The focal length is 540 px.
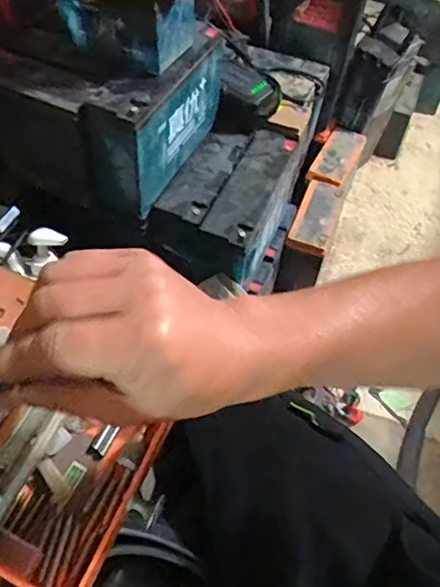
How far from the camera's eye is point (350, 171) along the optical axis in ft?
3.602

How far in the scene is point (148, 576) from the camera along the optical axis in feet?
1.830

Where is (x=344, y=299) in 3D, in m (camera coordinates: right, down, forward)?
(0.074, 0.003, 0.329)

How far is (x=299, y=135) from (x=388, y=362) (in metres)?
0.658

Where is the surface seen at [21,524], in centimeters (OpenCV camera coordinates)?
(-12.3, 14.1, 34.6)

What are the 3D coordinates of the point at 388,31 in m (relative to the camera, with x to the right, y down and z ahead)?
(0.324, -0.504, 1.016)

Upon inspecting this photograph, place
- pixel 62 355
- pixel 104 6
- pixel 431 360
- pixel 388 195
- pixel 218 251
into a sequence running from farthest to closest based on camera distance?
pixel 388 195, pixel 218 251, pixel 104 6, pixel 431 360, pixel 62 355

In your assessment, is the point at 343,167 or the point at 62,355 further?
the point at 343,167

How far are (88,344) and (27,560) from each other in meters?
0.182

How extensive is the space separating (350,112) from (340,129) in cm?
3.9

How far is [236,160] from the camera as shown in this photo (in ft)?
2.796

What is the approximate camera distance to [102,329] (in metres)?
0.229

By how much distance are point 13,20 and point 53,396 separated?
0.652 metres

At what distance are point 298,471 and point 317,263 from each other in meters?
0.583

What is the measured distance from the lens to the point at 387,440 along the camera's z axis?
94.2 cm

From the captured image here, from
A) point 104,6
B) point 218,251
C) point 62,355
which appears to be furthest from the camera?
point 218,251

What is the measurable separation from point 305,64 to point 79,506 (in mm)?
902

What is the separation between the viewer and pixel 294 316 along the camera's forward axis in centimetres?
30.8

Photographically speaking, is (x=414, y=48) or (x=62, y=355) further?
(x=414, y=48)

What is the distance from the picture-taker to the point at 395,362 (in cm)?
34.5

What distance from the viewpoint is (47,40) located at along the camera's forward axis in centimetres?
72.2

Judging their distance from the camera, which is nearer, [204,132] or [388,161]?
[204,132]

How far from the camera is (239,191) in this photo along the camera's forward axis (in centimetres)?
81.6
